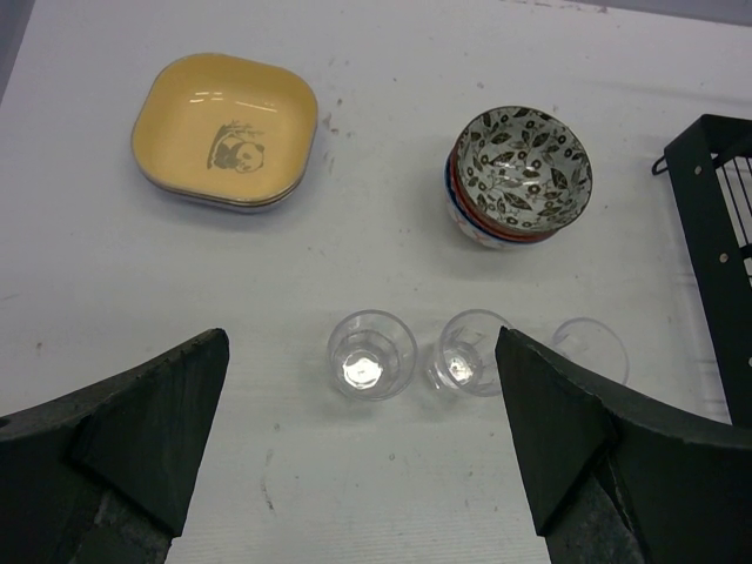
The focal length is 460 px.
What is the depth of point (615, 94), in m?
0.544
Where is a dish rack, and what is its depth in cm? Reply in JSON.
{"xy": [706, 161], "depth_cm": 43.7}
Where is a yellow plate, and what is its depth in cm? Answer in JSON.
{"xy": [226, 126], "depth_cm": 42.3}
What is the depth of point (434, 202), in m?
0.449
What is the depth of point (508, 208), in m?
0.414
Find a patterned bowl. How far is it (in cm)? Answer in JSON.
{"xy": [523, 167], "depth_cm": 42.2}
